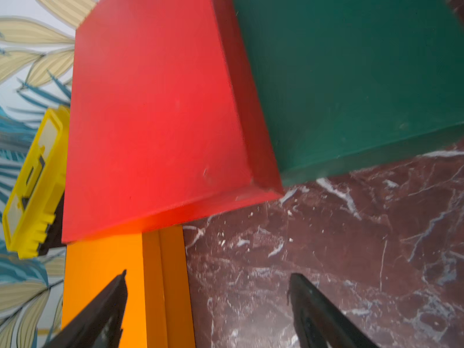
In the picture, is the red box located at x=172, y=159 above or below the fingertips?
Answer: above
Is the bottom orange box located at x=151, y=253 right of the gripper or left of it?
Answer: left
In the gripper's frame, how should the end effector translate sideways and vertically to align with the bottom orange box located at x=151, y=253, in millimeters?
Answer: left by 99 mm, down by 179 mm
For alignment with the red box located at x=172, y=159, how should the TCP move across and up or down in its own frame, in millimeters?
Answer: left by 31 mm, up by 22 mm
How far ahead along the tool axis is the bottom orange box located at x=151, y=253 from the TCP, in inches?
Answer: 7.1 in
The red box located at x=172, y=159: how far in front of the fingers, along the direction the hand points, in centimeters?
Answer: 9.0 cm
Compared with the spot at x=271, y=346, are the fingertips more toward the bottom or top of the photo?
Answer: top
